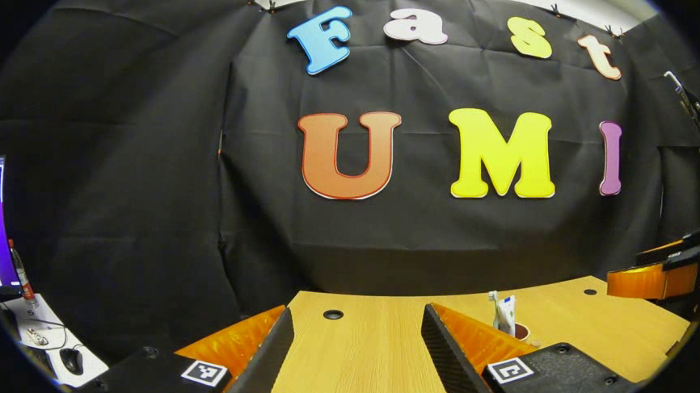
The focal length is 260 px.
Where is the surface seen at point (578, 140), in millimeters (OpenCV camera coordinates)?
(762, -227, 596)

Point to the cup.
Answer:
(520,330)

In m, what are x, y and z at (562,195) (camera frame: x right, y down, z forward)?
(0.675, -0.010, 0.622)

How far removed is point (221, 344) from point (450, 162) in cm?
74.3

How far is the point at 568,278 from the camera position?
2.111 ft

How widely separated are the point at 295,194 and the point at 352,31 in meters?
0.713

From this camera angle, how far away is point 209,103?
0.716 m

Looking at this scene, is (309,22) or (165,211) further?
(309,22)

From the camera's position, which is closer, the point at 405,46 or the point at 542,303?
the point at 542,303

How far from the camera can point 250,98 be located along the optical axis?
2.486 ft

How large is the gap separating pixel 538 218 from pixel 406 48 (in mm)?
773

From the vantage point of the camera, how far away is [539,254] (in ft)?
2.157

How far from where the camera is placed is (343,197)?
0.746 m

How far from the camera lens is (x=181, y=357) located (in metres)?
0.067

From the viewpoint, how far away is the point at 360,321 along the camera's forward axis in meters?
0.578

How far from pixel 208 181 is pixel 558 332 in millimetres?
1097

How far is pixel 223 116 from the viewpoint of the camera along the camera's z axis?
765 mm

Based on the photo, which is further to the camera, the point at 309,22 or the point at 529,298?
the point at 309,22
